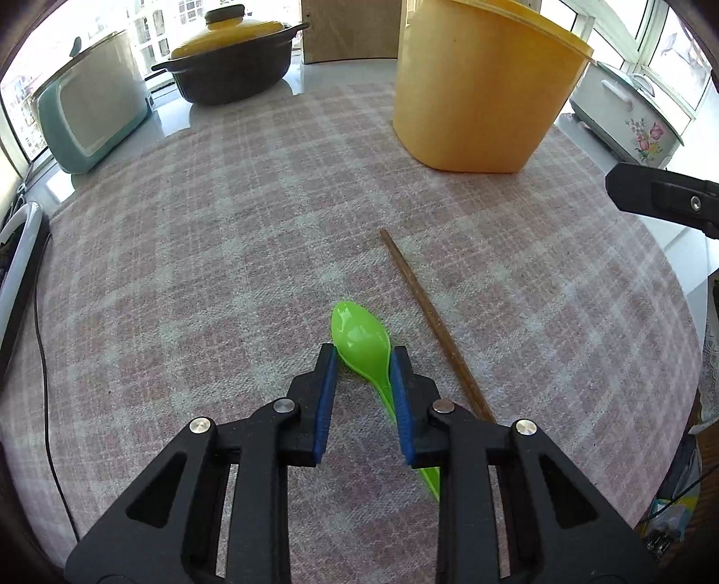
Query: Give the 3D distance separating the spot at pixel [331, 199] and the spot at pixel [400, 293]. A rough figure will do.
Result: The distance is about 8 centimeters.
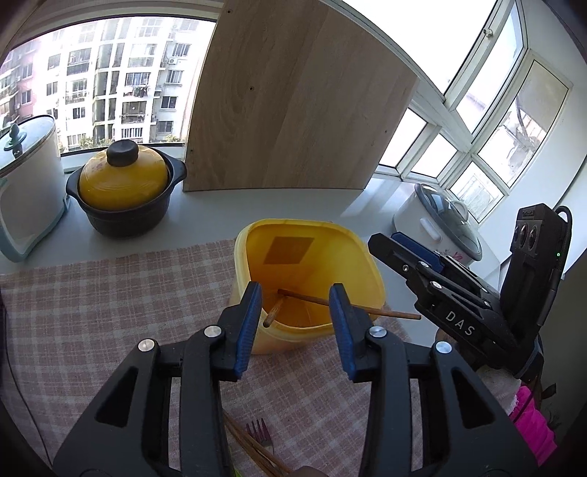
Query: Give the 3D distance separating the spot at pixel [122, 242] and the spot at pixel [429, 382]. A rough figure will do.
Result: The distance is about 37 centimeters.
